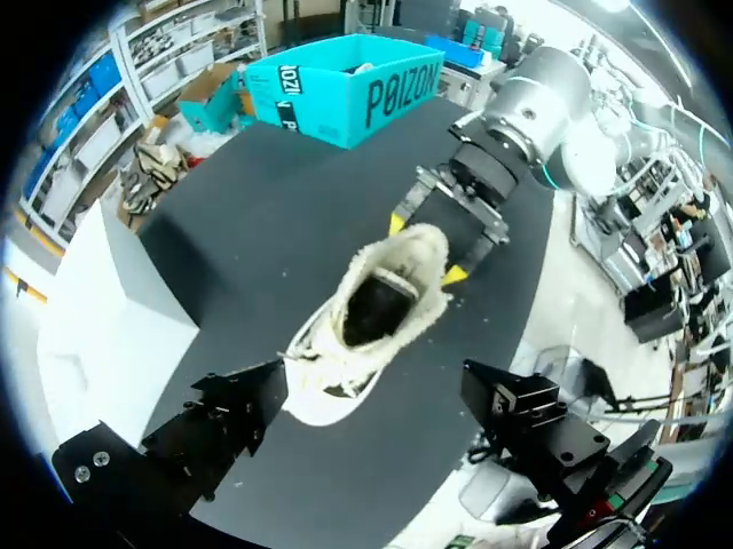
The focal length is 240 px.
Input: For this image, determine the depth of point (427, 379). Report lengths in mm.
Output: 269
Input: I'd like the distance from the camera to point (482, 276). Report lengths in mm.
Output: 330
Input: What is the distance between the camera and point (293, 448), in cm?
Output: 22.0
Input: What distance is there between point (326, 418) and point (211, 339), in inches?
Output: 6.9
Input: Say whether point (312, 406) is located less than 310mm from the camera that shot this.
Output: Yes
